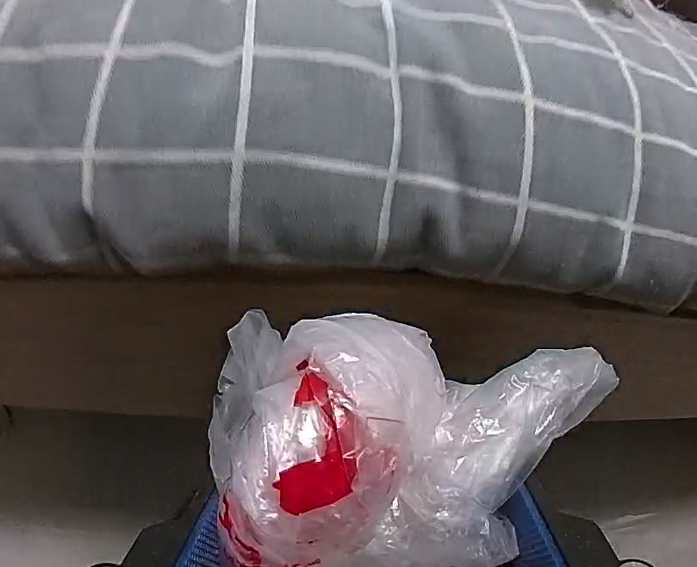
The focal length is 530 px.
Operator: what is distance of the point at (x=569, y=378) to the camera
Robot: About 110mm.
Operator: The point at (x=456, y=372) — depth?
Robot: Its depth is about 300mm.
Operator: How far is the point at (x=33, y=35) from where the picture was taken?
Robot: It's roughly 149mm from the lens.
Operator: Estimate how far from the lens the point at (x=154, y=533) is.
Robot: 83mm or so.
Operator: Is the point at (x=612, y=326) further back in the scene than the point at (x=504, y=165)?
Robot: yes
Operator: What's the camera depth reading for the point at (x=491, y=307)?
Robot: It's roughly 244mm from the lens.
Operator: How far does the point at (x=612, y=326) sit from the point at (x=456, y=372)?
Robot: Approximately 94mm.
